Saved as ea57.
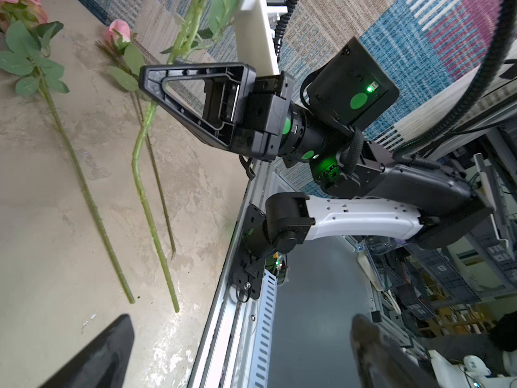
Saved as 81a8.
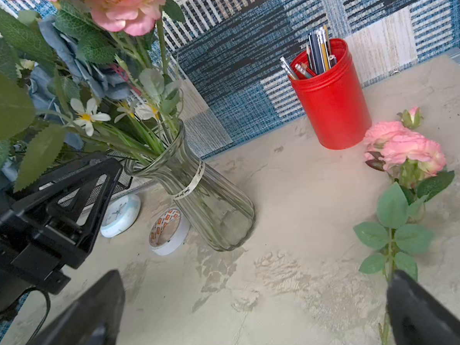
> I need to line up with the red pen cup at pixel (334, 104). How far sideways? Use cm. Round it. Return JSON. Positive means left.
{"left_cm": -11}
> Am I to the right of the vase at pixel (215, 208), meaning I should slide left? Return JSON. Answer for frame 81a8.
{"answer": true}
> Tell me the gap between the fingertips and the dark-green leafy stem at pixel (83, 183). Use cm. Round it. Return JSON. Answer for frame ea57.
{"answer_cm": 32}
